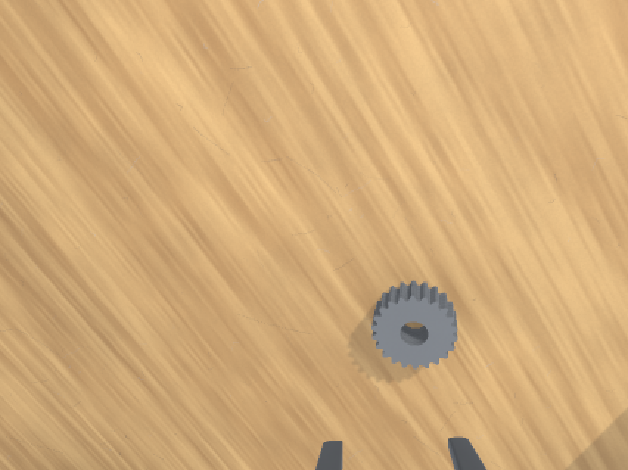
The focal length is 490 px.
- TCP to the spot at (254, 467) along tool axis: 7.8 cm
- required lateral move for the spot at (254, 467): left
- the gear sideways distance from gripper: right by 0.9 cm
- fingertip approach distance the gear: 4.1 cm
